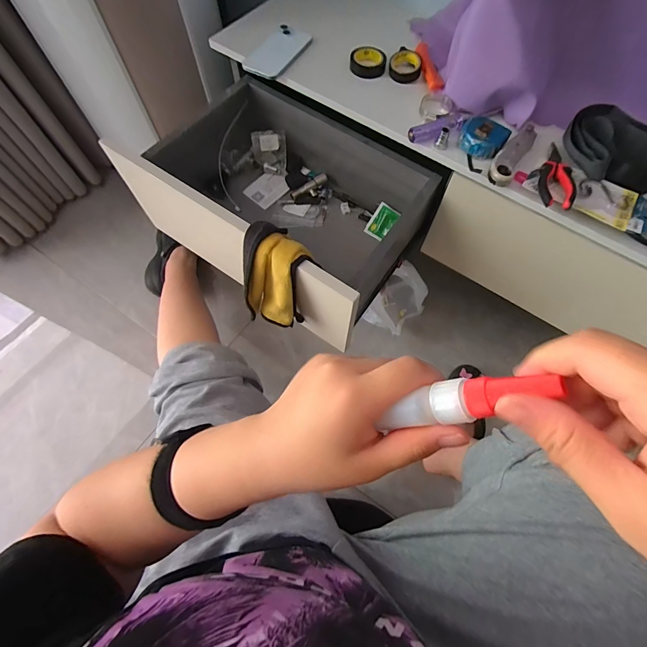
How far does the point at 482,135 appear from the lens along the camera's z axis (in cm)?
51.4

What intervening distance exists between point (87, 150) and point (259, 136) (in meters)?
0.571

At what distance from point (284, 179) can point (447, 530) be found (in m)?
0.692

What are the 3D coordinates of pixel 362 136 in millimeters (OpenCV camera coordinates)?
(70, -333, 613)

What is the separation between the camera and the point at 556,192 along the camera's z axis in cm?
49.7

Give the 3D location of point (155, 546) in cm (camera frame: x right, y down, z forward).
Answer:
(-12.4, 16.5, 27.1)

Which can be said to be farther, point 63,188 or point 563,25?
point 63,188

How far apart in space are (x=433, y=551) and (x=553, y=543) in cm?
12.6

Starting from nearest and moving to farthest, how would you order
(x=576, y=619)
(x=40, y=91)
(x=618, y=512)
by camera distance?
1. (x=618, y=512)
2. (x=576, y=619)
3. (x=40, y=91)

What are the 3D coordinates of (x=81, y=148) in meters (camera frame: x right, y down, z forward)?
(-0.648, -0.476, 0.973)

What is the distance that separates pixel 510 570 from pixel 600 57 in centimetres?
71.4

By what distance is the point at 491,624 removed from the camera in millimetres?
336

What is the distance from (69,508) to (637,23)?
34.26 inches

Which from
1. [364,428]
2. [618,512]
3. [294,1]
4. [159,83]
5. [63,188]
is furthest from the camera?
[63,188]

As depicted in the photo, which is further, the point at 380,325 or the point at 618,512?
the point at 380,325

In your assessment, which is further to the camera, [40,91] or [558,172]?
[40,91]

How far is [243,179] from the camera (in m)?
0.770

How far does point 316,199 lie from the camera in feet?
2.434

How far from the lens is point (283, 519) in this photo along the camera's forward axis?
451mm

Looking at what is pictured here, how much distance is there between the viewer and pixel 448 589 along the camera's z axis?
0.362 metres

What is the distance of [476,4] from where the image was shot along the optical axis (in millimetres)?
467

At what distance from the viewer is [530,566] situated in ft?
1.115

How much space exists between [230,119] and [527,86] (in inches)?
20.83
